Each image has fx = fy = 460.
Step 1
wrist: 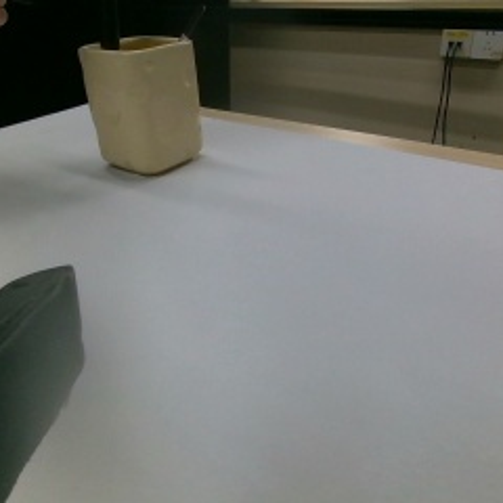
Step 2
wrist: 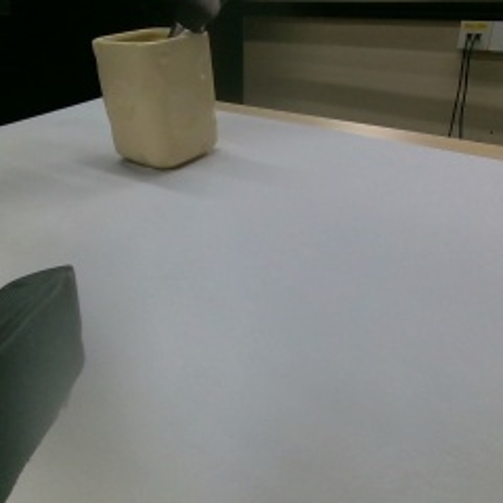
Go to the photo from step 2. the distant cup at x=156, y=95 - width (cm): 10
